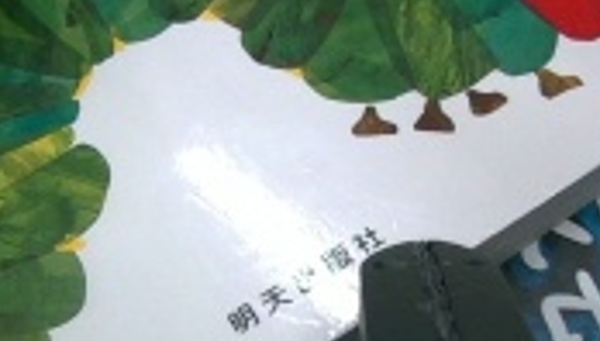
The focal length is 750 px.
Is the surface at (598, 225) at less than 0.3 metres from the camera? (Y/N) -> Y
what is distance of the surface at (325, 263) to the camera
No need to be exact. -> About 0.10 metres
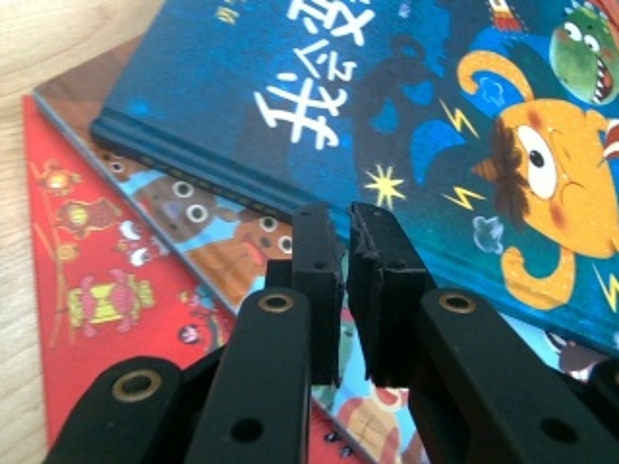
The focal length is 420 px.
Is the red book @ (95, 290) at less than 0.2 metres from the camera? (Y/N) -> Y
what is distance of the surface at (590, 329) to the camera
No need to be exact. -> About 0.17 metres
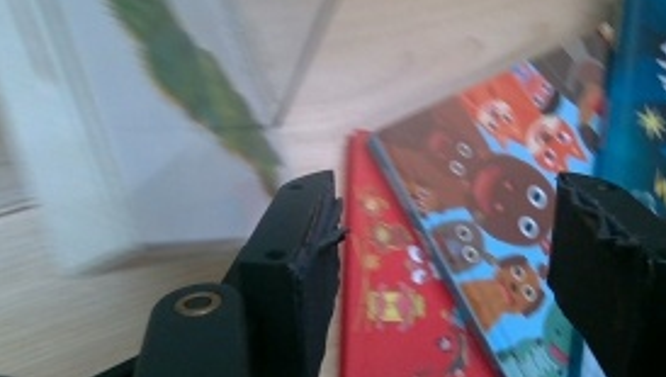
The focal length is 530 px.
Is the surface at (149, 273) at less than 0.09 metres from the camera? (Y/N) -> N
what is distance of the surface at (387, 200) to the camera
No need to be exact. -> About 0.23 metres
